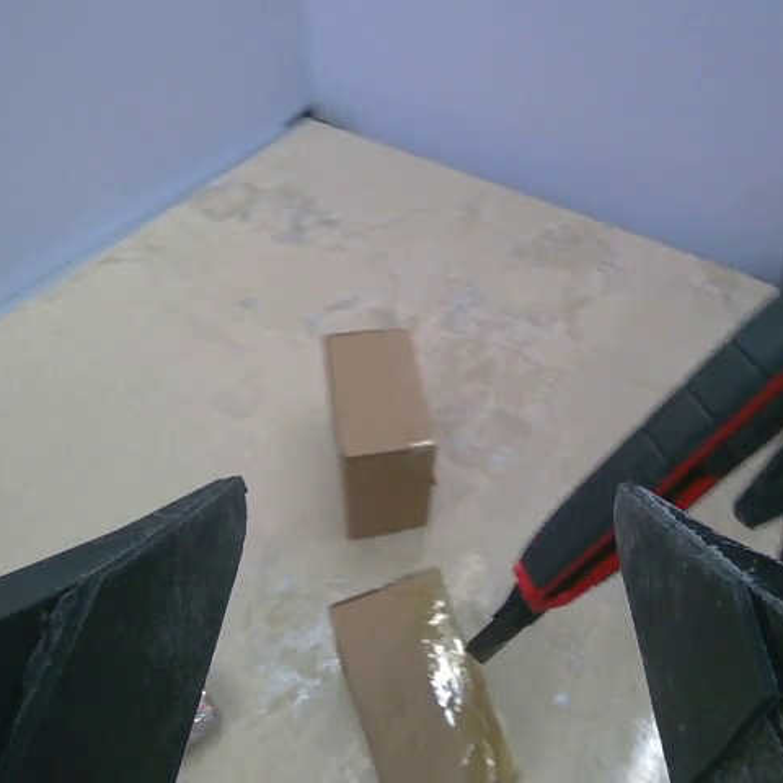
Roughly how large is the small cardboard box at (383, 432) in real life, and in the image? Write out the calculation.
Physical span ≈ 14.6 cm
Edge pixels: (371, 331), (395, 530)
Span in pixels = sqrt((395 - 371)^2 + (530 - 331)^2) = 200 px
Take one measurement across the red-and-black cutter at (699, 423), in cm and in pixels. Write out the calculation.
Physical span ≈ 2.6 cm
Edge pixels: (672, 395), (739, 464)
Span in pixels = sqrt((739 - 672)^2 + (464 - 395)^2) = 96 px
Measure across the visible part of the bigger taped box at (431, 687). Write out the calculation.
Physical span ≈ 6.2 cm
Edge pixels: (358, 712), (481, 671)
Span in pixels = sqrt((481 - 358)^2 + (712 - 671)^2) = 130 px
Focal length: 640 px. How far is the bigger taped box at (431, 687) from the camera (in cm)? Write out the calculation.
Distance from the camera = focal length * physical span / span in pixels = 640 * 6.2 / 130 = 30.5 cm
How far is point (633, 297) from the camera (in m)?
0.674
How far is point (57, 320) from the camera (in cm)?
58.8
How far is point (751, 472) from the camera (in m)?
0.538
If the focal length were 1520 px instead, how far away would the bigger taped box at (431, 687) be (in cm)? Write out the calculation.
Distance from the camera = focal length * physical span / span in pixels = 1520 * 6.2 / 130 = 72.5 cm
